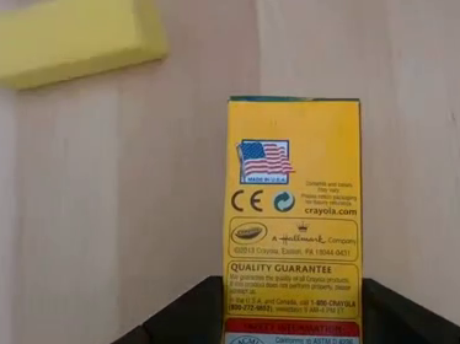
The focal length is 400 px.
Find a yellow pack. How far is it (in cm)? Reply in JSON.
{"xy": [294, 258], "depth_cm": 9.7}
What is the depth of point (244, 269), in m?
0.097
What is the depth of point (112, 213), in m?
0.129
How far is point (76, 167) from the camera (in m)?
0.130
